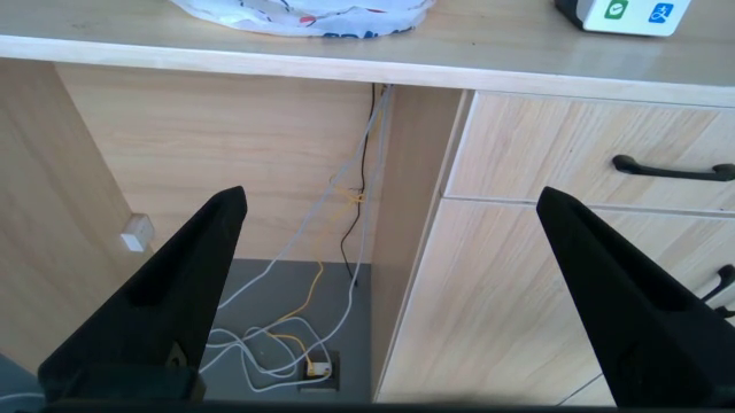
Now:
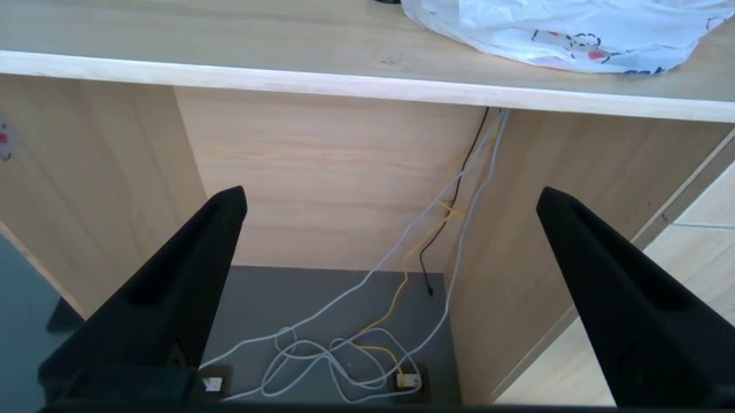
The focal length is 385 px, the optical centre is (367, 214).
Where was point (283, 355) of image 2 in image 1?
hidden
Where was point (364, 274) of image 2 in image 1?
[290, 264]
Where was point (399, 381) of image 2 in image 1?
[309, 369]
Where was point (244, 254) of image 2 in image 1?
hidden
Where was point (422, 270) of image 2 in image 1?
[343, 260]
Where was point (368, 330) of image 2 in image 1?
[285, 320]
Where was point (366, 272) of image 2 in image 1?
[292, 262]
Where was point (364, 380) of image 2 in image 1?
[273, 368]
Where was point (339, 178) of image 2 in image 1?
[244, 166]
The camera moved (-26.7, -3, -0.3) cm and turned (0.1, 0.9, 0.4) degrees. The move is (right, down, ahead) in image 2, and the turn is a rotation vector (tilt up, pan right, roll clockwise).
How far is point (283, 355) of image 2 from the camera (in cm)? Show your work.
In image 1: hidden, so can't triangulate
Depth ≈ 110.0 cm
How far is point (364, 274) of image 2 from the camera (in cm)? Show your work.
In image 1: (290, 264)
Lens distortion: small
Corrected for the turn = (290, 264) rotated by (-0.1, -0.9, -0.4) degrees = (284, 265)
Shift in x = 284 − 364 = -80 px
Pixels from centre = 284 − 367 = -83 px
Depth = (focal length × move right − pixels from centre × move ahead) ÷ shift = (385 × (-26.7) − (-83) × (-0.3)) ÷ (-80) = (-10279.5 − 24.9) ÷ (-80) = -10304.4 ÷ (-80) = 128.8 cm
